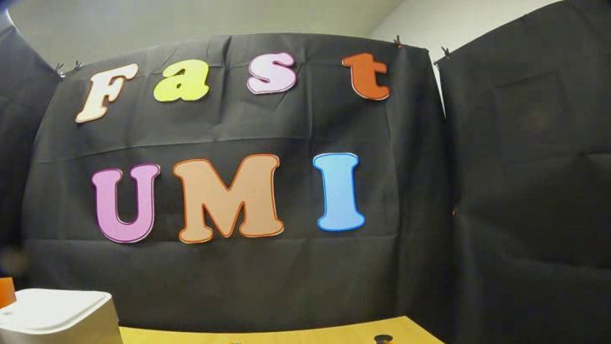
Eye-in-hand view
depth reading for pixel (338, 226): 42.1 inches.
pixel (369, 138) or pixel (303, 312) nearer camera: Pixel (303, 312).
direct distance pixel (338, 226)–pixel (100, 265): 39.8 inches.
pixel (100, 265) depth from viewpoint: 34.6 inches.
